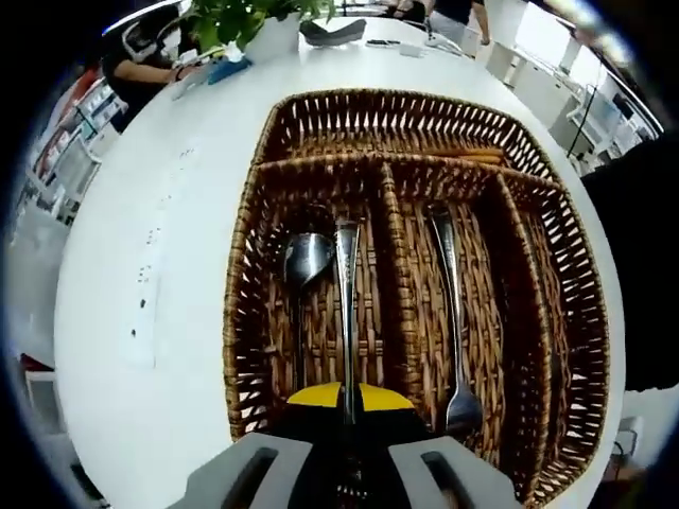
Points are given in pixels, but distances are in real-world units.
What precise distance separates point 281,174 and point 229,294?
0.257 feet

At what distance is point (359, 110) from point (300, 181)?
107 millimetres

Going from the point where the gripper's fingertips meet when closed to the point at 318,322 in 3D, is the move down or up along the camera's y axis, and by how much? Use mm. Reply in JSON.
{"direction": "up", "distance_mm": 20}

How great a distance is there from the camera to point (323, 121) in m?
0.176

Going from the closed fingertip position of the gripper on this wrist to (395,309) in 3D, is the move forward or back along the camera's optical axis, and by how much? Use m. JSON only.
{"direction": "back", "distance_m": 0.019}

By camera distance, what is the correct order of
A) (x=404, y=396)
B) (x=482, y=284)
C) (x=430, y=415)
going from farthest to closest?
(x=482, y=284) > (x=430, y=415) > (x=404, y=396)

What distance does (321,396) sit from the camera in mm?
89

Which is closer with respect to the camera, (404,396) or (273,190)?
(404,396)

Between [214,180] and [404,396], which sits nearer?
[404,396]

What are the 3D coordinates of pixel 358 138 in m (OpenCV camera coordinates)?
(0.006, -0.128, 0.184)

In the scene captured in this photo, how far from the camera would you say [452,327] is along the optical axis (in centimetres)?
13.1

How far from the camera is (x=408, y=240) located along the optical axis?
14.9 centimetres

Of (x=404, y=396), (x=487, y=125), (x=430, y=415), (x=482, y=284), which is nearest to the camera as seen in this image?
(x=404, y=396)

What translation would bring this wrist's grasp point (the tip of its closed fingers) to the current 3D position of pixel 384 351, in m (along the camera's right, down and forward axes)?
(0.022, -0.004, 0.003)

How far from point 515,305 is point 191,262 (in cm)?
25.1

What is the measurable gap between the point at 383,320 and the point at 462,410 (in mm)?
78

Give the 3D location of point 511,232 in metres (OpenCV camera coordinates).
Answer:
(0.103, -0.027, 0.116)

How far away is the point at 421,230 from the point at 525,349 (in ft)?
0.357

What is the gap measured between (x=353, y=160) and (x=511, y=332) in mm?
151

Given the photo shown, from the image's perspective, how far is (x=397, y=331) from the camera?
3.97 inches

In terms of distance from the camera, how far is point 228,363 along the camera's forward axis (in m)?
0.086

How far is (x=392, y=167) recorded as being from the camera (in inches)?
4.90

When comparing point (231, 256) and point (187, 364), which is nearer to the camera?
point (231, 256)

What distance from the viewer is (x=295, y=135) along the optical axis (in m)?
0.179

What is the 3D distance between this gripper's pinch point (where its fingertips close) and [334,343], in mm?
14

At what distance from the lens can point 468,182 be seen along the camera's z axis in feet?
0.442

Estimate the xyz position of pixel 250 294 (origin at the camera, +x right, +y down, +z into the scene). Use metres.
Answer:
(-0.056, 0.011, 0.115)
